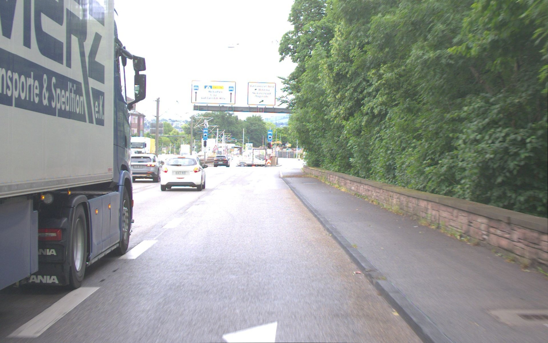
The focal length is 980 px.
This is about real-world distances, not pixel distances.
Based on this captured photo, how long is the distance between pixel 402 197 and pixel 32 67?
1699 cm

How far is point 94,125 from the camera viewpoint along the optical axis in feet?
36.3

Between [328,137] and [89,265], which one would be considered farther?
[328,137]

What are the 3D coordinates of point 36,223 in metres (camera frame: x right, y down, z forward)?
(-2.33, 0.55, 9.67)

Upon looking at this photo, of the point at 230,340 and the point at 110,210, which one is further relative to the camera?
the point at 110,210

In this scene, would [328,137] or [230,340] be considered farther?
[328,137]

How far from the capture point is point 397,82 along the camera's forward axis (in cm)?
2693

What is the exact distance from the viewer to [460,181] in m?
22.1

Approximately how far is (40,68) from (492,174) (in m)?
11.1

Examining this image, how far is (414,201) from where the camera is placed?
22.7m

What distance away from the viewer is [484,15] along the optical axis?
17203mm

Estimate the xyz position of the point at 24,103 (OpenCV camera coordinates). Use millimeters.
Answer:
(-1994, -513, 7873)

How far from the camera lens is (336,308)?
32.4 ft

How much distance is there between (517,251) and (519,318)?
14.7 ft

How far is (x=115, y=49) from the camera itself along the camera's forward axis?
13.5 m

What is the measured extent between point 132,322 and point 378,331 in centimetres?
224

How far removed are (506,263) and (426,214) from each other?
8088 millimetres

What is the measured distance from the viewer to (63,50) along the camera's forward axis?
369 inches

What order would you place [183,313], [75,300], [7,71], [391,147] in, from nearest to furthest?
[7,71], [183,313], [75,300], [391,147]

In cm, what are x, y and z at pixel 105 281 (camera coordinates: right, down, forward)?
(-197, 134, 1159)

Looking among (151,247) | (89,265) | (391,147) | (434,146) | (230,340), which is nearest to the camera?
(230,340)

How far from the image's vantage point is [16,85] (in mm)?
7655

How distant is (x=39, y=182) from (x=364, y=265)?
5946mm
